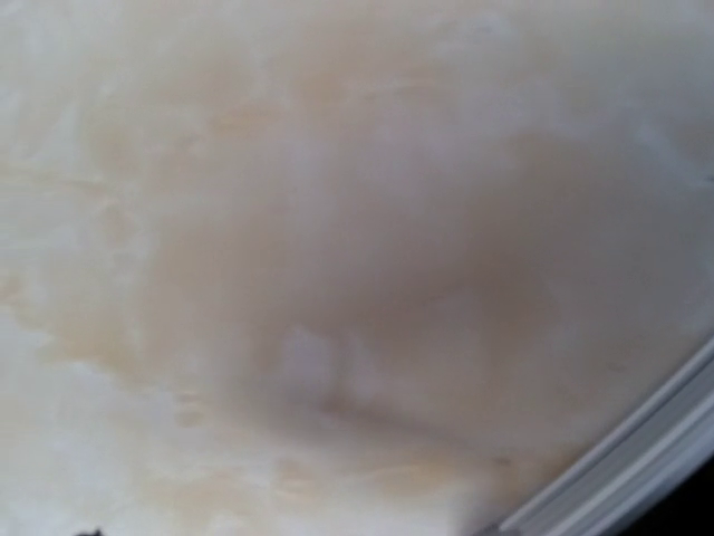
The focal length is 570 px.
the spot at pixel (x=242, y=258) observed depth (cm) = 12.6
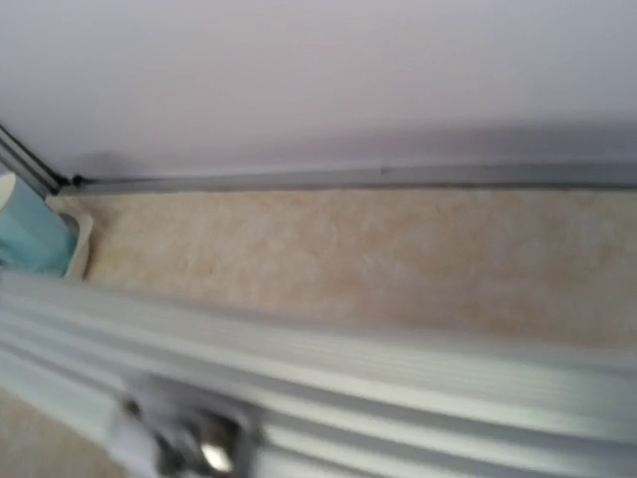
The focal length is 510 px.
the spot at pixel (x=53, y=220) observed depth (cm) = 51.3
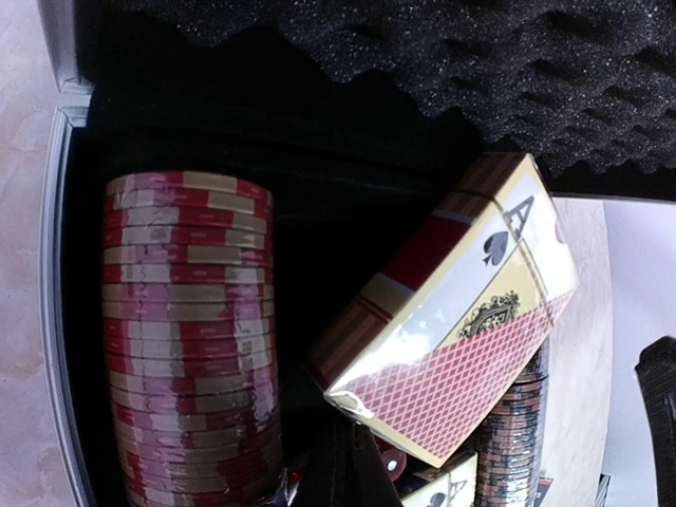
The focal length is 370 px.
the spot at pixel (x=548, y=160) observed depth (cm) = 14.8
